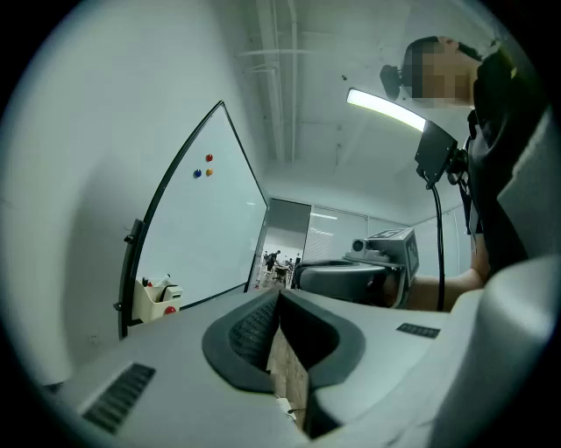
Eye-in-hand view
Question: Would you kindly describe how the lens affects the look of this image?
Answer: The image has strong fisheye distortion with dark, rounded corners.

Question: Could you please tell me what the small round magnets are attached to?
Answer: The small round magnets are on the whiteboard.

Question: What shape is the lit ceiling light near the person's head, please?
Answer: Long and straight, like a bar.

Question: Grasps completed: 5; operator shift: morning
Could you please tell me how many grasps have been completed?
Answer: 5 grasps have been completed.

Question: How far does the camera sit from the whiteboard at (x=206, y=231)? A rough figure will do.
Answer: 57 centimeters

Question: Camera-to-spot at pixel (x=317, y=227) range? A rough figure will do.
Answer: 259 centimeters

